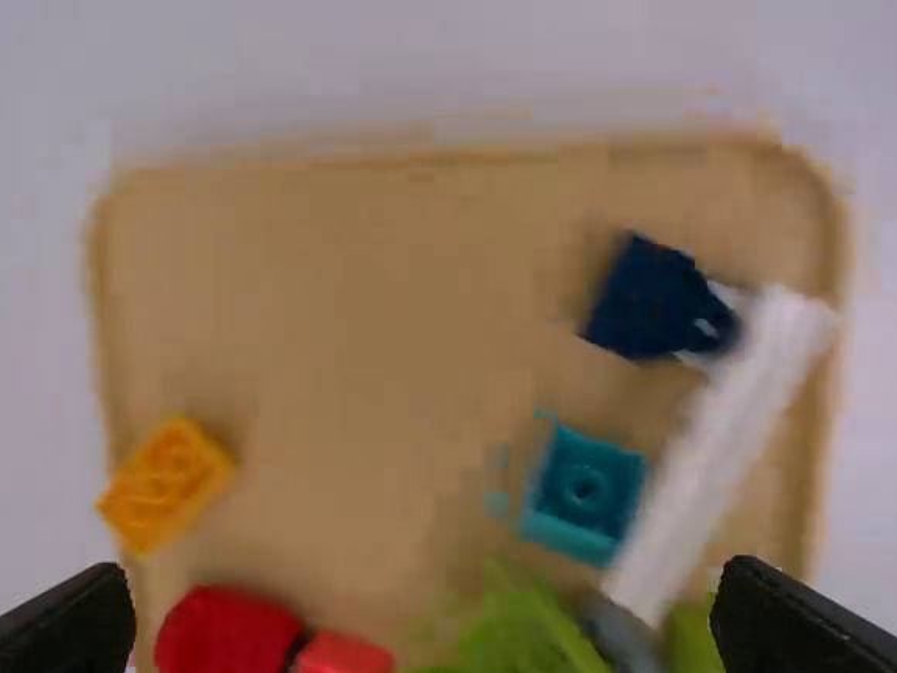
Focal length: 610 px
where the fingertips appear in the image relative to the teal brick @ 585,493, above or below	below
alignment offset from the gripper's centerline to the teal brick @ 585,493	5.0 cm right and 4.3 cm down
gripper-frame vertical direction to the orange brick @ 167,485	down
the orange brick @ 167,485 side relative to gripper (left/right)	left
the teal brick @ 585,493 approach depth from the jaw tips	8.2 cm
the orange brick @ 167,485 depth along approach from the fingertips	13.2 cm
